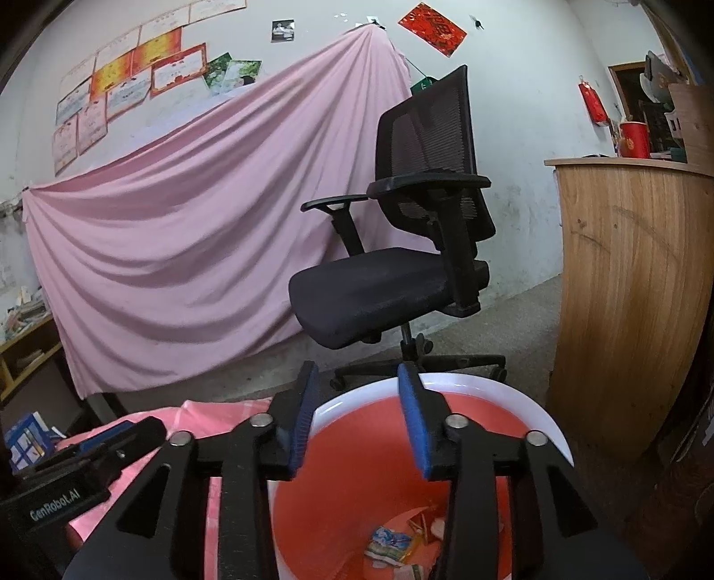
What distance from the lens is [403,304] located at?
0.470 meters

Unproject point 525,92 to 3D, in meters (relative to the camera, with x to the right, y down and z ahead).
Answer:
(1.042, -1.258, 1.067)

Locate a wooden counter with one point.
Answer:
(625, 277)

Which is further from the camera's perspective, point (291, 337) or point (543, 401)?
point (291, 337)

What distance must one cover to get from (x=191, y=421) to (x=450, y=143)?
73.0 cm

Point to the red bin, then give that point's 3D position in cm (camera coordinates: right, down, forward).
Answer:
(489,419), at (14.1, 12.6, 24.2)

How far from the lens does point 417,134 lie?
66.6 cm

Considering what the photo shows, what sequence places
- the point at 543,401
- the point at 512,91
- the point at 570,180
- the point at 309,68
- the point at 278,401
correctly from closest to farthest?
1. the point at 278,401
2. the point at 570,180
3. the point at 543,401
4. the point at 309,68
5. the point at 512,91

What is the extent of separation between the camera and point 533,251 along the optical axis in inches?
52.97

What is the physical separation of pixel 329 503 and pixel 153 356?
3.330 ft

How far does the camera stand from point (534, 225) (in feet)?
4.278

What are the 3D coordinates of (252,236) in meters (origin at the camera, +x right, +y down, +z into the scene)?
(-0.367, -0.223, 0.925)

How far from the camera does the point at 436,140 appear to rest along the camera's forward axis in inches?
23.45

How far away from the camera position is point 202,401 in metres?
1.091

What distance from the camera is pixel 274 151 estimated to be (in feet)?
2.842

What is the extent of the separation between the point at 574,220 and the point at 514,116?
1178 mm

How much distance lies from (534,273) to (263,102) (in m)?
1.654

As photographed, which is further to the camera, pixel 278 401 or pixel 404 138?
pixel 404 138

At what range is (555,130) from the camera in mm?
1185

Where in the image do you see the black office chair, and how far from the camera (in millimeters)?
(393,277), 591 millimeters
